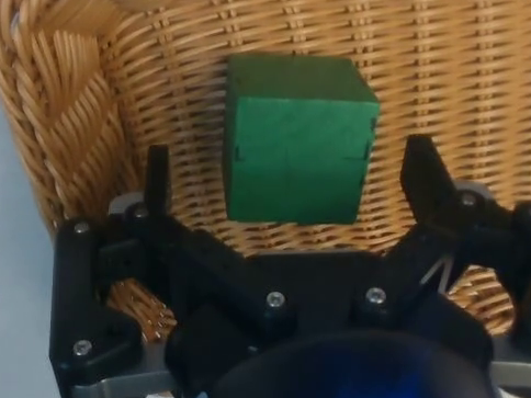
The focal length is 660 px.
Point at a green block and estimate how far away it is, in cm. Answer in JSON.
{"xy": [301, 117], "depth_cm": 22.7}
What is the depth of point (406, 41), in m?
0.269
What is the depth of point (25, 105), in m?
0.223
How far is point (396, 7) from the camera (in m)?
0.262
